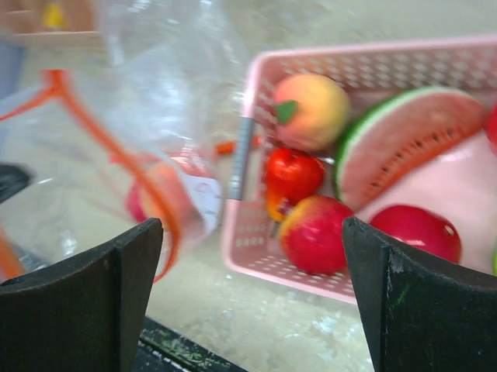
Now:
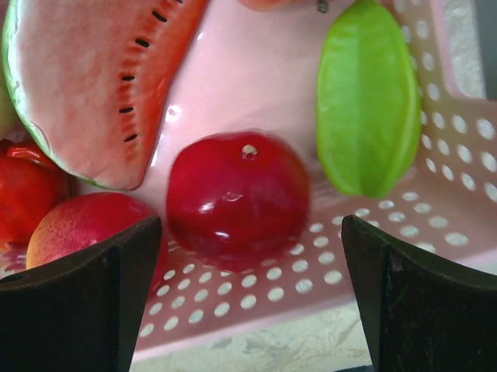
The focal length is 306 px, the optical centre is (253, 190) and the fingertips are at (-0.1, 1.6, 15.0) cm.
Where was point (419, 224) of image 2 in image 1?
out of view
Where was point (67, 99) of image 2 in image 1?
[370, 150]
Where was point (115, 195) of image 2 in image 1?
[347, 207]
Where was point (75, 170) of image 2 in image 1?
[342, 183]
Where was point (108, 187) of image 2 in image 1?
[344, 201]
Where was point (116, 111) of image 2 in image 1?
[381, 168]
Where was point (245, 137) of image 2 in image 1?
[447, 222]
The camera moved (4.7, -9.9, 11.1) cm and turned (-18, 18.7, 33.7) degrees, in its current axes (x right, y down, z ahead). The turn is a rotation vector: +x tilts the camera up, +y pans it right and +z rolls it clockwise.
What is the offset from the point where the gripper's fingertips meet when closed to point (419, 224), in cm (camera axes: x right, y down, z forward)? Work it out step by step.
In image 1: out of view, so can't triangulate
Depth by eye ≈ 15.7 cm
Right of the camera = (x − centre x) × depth ÷ focal length = (419 − 253) × 15.7 ÷ 306 = 8.5 cm
Down from the camera = (y − centre y) × depth ÷ focal length = (224 − 190) × 15.7 ÷ 306 = 1.7 cm
From the fingertips = (right, down, depth) − fingertips = (8.5, 1.7, 15.7) − (-0.1, 1.6, 15.0) = (8.6, 0.1, 0.7) cm
Between the fingers? no
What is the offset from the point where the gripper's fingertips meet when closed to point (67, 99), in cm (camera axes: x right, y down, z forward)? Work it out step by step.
In image 1: (370, 150)
Lens distortion: small
Without the rotation = (370, 150) rotated by (18, -18.7, -33.7) degrees = (204, 19)
Parallax in x = 204 − 67 = 137 px
Pixels from centre = 204 − 253 = -49 px
Depth = (focal length × move right − pixels from centre × move ahead) ÷ parallax = (306 × 4.7 − (-49) × 11.1) ÷ 137 = (1438.2 − (-543.9)) ÷ 137 = 1982.1 ÷ 137 = 14.5 cm
Right of the camera ≈ -9.0 cm
Down from the camera ≈ -4.4 cm
From the fingertips = (right, down, depth) − fingertips = (-9.0, -4.4, 14.5) − (-0.1, 1.6, 15.0) = (-8.9, -6.0, -0.5) cm
Between the fingers? no
